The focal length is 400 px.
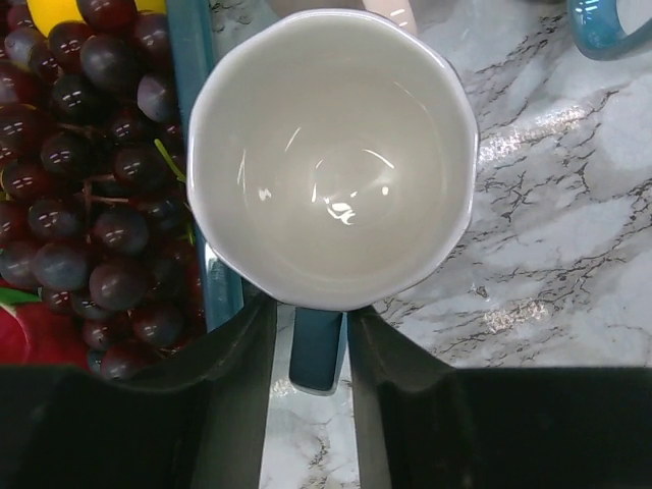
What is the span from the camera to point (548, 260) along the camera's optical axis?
0.210 metres

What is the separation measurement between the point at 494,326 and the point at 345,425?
0.341 ft

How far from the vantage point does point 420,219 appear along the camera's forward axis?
0.118 meters

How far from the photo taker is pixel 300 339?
134mm

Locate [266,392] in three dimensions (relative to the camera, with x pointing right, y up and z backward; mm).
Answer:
(-21, -48, -133)

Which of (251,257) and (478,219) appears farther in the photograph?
(478,219)

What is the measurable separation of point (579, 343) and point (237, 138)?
20.4 centimetres

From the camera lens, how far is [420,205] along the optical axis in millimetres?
119

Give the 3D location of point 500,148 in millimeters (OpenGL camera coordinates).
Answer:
(90, 53, -207)

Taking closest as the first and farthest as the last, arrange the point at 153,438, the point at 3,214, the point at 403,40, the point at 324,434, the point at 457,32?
the point at 153,438 < the point at 403,40 < the point at 3,214 < the point at 457,32 < the point at 324,434

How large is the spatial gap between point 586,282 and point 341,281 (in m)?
0.159

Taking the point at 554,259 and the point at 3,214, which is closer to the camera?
the point at 3,214

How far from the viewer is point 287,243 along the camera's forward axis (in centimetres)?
12.7

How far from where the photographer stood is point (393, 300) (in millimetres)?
225

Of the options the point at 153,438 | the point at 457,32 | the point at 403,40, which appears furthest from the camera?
the point at 457,32

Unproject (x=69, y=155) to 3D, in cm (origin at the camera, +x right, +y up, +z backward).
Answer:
(-10.2, 3.7, -15.6)

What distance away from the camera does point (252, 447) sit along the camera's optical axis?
0.363ft

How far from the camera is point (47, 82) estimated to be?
6.35 inches

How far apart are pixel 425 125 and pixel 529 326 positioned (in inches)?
5.90

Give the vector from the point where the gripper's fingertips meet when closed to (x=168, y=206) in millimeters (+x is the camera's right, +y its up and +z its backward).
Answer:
(-63, 37, -23)

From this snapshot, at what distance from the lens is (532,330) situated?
0.215m

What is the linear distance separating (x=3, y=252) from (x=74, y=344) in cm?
6.8

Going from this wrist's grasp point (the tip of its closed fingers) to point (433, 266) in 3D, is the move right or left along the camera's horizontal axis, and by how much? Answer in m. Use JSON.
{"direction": "right", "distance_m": 0.035}

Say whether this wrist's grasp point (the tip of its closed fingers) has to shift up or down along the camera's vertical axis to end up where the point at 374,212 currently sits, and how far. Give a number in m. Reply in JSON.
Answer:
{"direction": "up", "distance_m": 0.031}

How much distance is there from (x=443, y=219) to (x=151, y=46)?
0.423ft

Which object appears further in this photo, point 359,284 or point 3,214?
point 3,214

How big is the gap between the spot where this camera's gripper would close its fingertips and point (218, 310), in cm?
3.5
